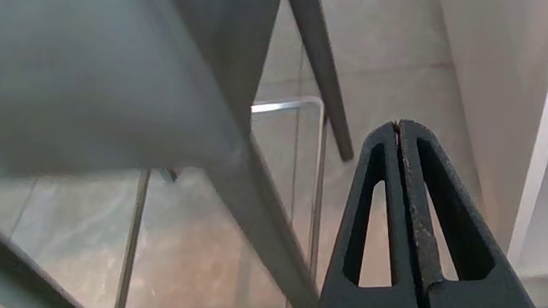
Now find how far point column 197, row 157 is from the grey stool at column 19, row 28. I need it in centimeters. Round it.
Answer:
Around 14 cm.
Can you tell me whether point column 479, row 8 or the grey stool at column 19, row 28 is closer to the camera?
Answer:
Should be the grey stool at column 19, row 28.
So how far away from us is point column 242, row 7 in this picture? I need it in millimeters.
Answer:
460 mm from the camera.
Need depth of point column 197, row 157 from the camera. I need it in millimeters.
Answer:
Roughly 394 mm.
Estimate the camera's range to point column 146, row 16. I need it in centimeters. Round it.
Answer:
The camera is 30 cm from point column 146, row 16.
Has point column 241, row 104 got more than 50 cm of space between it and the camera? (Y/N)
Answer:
N
